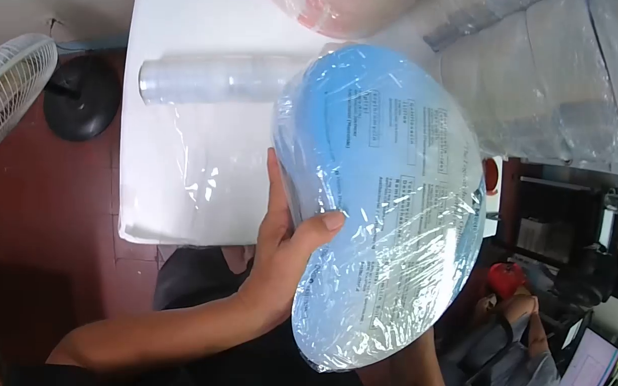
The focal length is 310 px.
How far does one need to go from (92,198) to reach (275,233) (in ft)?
3.836

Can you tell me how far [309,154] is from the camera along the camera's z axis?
247mm

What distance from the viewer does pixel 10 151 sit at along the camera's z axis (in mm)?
886

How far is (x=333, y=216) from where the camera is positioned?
0.236 metres

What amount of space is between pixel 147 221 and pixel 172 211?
0.180ft

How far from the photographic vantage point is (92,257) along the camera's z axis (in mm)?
1116

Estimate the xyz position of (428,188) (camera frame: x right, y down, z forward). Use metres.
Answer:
(0.112, -0.004, 0.272)

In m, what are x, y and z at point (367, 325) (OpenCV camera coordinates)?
(0.056, 0.117, 0.257)

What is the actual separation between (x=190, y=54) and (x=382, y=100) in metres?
0.362

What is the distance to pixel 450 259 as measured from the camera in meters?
0.284

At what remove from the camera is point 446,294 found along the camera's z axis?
0.285 m

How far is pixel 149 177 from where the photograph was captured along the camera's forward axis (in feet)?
1.510

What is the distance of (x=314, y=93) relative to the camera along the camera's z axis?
24.5 cm

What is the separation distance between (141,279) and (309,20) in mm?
1199

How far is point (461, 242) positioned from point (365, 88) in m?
0.179

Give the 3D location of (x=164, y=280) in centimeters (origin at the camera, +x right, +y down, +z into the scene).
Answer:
(-29.4, 18.5, 57.2)

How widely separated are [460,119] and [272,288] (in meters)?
0.245

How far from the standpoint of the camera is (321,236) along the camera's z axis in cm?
22.8
